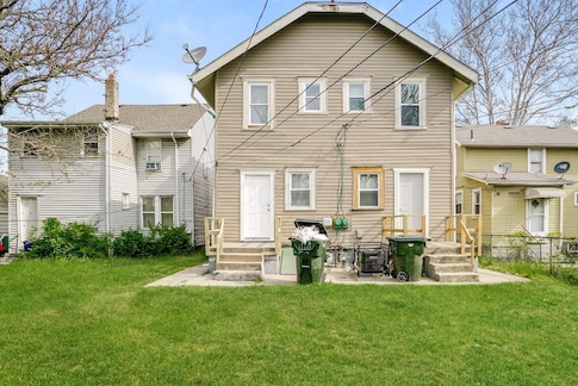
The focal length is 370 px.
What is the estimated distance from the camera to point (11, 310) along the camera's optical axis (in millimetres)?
6568

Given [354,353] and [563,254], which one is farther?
[563,254]

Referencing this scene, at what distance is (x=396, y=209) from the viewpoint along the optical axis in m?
10.6

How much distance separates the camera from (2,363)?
4295 mm

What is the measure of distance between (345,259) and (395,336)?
215 inches

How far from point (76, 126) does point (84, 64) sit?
7.69 feet

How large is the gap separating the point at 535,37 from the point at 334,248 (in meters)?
20.5

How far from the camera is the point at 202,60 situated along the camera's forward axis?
1062 cm

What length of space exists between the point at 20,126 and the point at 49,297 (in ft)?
31.7

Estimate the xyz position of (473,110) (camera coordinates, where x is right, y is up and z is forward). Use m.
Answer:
(11.89, 5.33, 22.76)

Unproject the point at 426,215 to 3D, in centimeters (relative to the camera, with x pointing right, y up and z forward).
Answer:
(403, -64, 1046)

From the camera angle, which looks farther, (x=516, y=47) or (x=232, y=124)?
(x=516, y=47)

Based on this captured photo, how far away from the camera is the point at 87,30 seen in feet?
43.9

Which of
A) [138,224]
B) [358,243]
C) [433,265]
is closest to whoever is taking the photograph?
[433,265]

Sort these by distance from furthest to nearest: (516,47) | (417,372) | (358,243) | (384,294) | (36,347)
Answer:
(516,47)
(358,243)
(384,294)
(36,347)
(417,372)

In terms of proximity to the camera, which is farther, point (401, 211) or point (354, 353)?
point (401, 211)

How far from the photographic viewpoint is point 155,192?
644 inches

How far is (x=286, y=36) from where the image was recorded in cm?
1092

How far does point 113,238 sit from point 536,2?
2599 cm

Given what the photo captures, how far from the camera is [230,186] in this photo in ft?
35.6

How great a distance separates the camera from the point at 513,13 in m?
21.8

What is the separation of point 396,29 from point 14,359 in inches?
428

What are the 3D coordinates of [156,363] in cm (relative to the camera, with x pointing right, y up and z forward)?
(-148, -192, 421)
